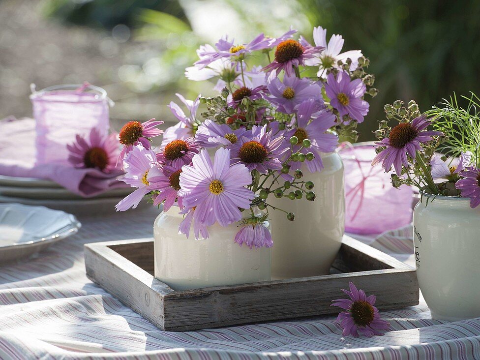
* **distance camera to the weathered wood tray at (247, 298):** 108cm.
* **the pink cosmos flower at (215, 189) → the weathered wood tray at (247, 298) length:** 14cm.
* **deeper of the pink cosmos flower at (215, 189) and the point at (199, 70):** The point at (199, 70).
